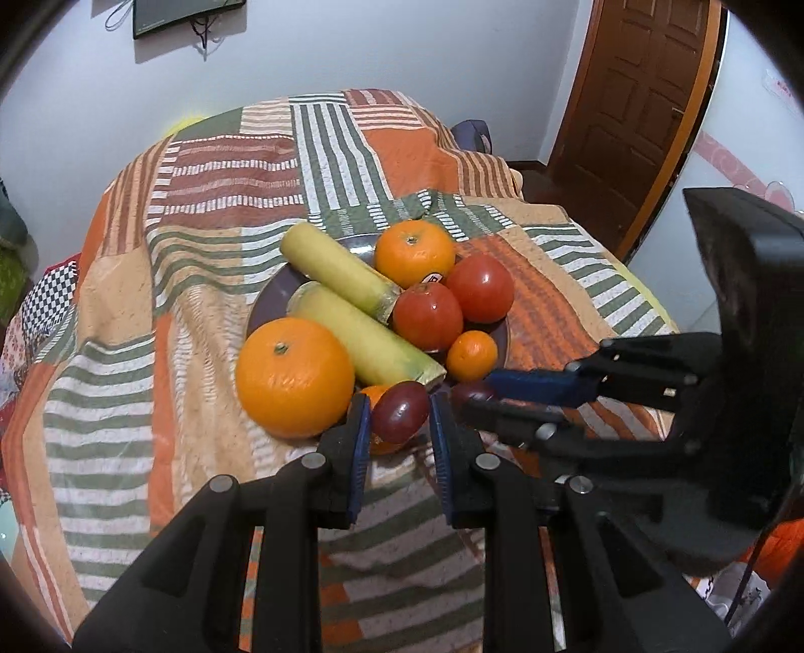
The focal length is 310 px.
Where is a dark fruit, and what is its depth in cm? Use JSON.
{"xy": [400, 411], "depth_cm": 11.4}
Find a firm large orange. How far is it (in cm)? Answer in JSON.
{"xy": [294, 372], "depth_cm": 13.9}
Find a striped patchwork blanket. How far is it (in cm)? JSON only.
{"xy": [171, 275], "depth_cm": 21.5}
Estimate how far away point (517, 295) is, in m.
0.255
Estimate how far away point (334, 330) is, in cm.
18.8
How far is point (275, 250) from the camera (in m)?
0.275
